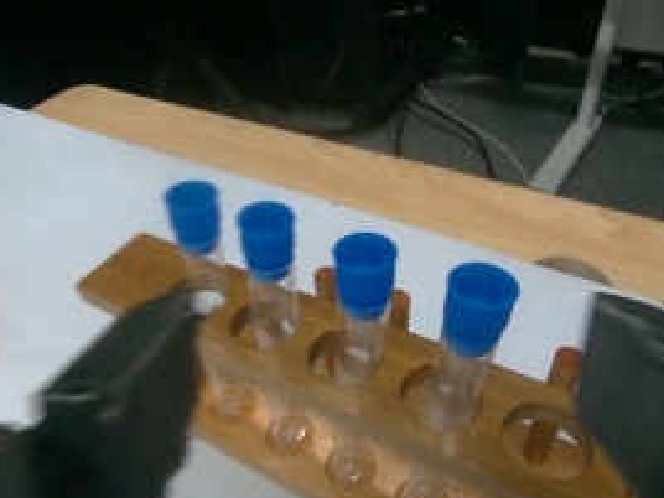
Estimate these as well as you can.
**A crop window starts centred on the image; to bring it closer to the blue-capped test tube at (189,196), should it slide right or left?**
left

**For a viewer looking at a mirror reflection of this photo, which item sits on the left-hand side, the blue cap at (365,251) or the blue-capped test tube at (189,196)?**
the blue cap

